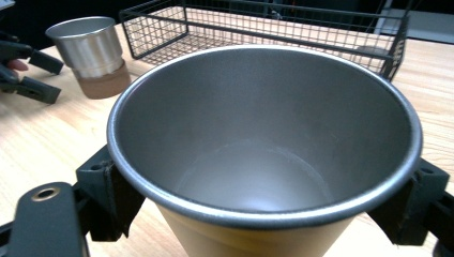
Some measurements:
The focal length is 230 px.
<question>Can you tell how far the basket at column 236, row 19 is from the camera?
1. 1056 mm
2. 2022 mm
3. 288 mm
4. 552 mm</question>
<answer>4. 552 mm</answer>
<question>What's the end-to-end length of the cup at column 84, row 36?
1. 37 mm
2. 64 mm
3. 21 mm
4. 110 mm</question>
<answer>4. 110 mm</answer>
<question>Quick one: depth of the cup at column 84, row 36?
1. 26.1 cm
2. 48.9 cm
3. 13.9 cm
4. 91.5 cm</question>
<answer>1. 26.1 cm</answer>
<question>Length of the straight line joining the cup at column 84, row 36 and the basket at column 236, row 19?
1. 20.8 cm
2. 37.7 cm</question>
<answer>2. 37.7 cm</answer>
